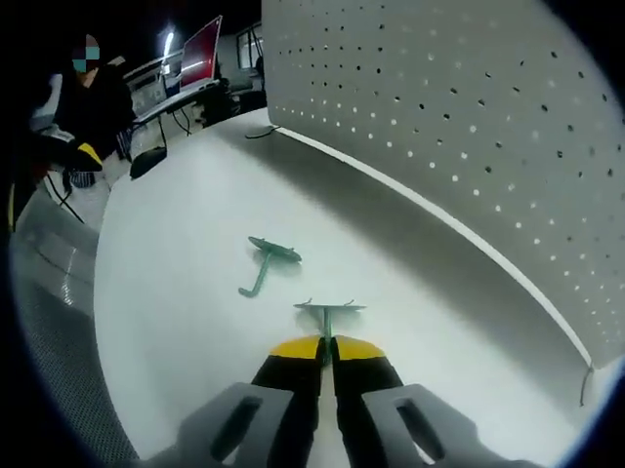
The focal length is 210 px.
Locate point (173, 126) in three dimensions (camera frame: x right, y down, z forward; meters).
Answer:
(-2.784, -2.083, 2.596)

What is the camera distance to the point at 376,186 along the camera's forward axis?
22.5 cm

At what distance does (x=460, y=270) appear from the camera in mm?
153

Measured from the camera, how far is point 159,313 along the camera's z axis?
122 mm

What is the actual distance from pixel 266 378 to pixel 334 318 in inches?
2.97

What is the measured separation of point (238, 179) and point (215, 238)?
0.10 m

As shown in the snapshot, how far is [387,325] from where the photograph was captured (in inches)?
4.98

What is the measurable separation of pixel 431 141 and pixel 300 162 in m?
0.17

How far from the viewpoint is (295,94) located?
0.25 meters

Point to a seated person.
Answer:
(83, 97)

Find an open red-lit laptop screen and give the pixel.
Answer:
[199,54]

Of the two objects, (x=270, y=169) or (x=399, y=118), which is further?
(x=270, y=169)

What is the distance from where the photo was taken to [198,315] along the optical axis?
0.13 m

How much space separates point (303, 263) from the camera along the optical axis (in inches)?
6.25

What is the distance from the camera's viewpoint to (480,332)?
0.375 ft

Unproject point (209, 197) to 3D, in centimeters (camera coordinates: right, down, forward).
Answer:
(-13.8, -5.0, 21.7)

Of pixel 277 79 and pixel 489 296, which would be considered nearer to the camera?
pixel 489 296

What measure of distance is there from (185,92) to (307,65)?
56.8 cm

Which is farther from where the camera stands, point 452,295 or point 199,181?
point 199,181
